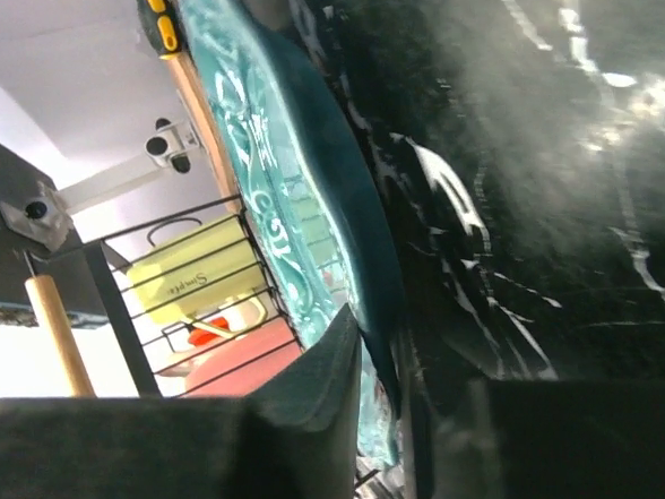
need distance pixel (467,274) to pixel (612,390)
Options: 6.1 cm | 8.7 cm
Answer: 8.7 cm
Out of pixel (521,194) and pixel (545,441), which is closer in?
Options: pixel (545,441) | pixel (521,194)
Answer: pixel (545,441)
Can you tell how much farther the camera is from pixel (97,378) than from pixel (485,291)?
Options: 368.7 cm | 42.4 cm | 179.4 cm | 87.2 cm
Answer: 87.2 cm
